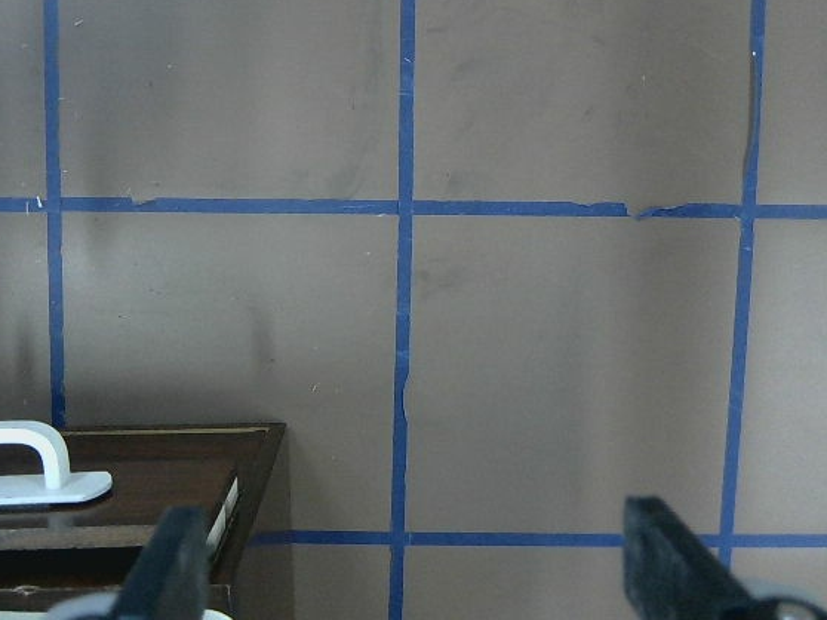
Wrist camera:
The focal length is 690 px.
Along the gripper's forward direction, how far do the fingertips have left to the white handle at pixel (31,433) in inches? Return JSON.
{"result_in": 7.7}
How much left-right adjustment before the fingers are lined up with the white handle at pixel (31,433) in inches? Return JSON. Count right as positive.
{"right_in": -7.3}
